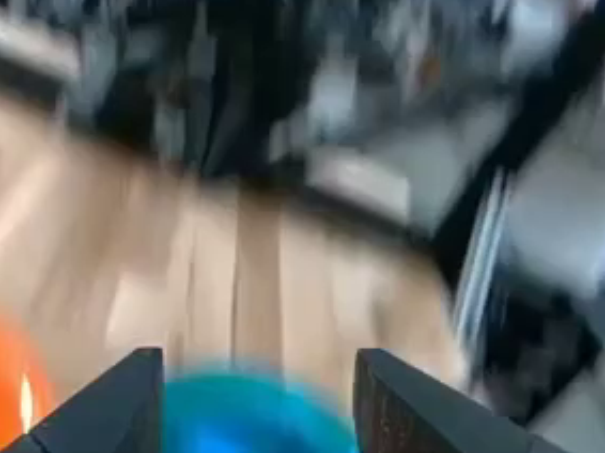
Which of pixel [443, 445] and pixel [593, 60] is the camera farther from?
Pixel [593, 60]
Need depth of pixel [563, 69] from the camera. Measure in inches.
27.2 inches
Depth estimate for pixel [13, 238], please. Measure in inches.
19.4 inches
Looking at this photo, would you say pixel [82, 144] is nearer to the camera than pixel [396, 197]? Write 1 for yes and 0 for no.
1
Need depth of pixel [259, 340] from the camera. Measure in inches.
21.2 inches
